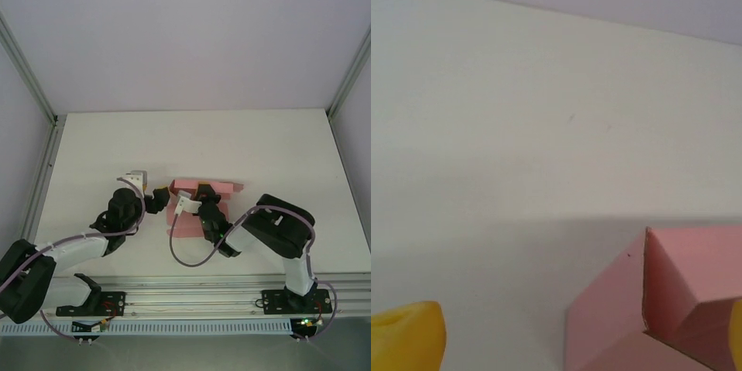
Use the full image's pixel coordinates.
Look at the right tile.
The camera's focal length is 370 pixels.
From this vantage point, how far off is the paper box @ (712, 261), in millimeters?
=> 156
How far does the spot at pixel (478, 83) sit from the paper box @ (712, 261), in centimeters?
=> 28.1
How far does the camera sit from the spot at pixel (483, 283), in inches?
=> 9.2
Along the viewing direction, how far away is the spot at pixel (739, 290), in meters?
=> 0.147
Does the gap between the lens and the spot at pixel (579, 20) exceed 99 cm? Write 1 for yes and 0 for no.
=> 0
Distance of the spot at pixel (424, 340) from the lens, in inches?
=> 3.4
